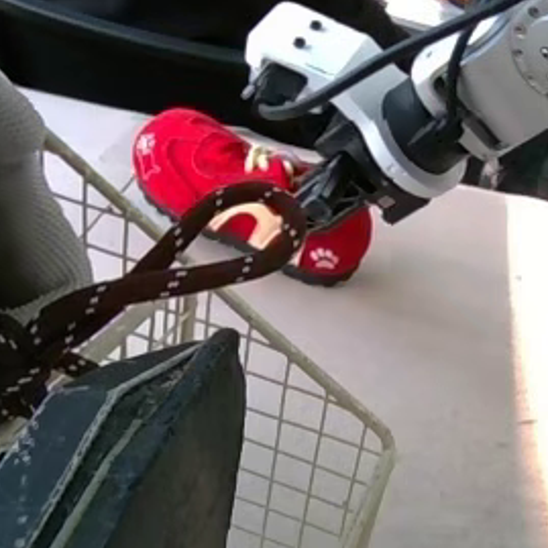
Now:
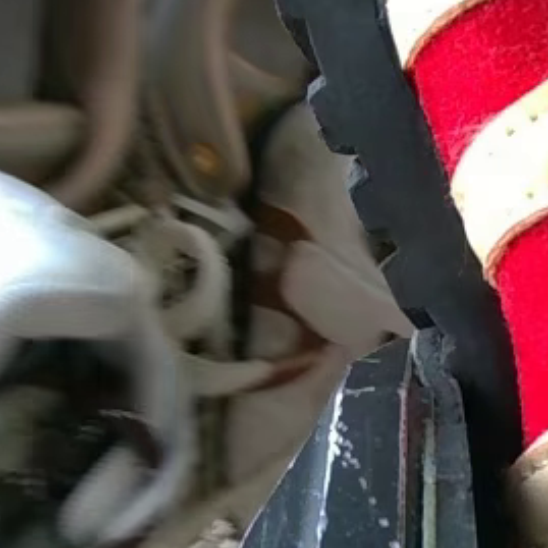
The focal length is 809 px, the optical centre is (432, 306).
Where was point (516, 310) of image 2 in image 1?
moved
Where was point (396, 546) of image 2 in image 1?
on the gripper
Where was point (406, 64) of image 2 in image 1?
moved
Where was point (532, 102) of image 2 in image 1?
moved
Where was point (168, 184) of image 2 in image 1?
out of view
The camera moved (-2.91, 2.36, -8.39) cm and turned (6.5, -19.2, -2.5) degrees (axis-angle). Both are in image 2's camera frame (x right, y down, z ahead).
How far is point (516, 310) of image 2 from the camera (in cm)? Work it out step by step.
Same point in image 1: it moved, so can't triangulate
Depth ≈ 7.4 cm
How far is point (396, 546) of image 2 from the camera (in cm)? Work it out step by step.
Same point in image 1: it moves with the camera, so can't triangulate
Depth ≈ 6.0 cm
